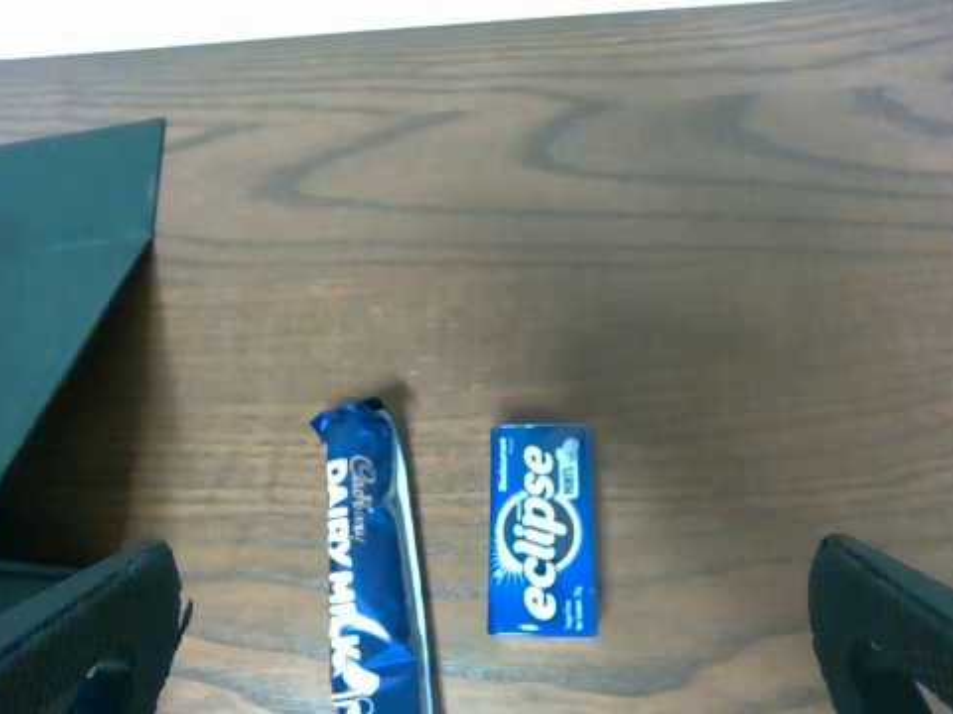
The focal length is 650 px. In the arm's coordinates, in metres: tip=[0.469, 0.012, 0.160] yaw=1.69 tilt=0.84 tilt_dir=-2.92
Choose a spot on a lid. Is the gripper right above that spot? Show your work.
Lid: at (6, 229)
Where the gripper would land: (530, 614)
Error right in the image ≈ -0.275 m
Error up in the image ≈ 0.187 m
Image right, in the arm's axes = (cos(yaw), sin(yaw)) = (cos(1.69), sin(1.69)) = (-0.119, 0.993)
Image up, in the arm's axes = (-sin(yaw), cos(yaw)) = (-0.993, -0.119)
Move = error right × image right + error up × image up = -0.275 × (-0.119, 0.993) + 0.187 × (-0.993, -0.119) = (-0.153, -0.295) m
New position = tip + move = (0.469, 0.012) + (-0.153, -0.295) = (0.316, -0.283) m
Length of the move = √((-0.153)² + (-0.295)²) = 0.332 m
Lined up (within 0.02 m)? 0.332 ≥ 0.02, so no
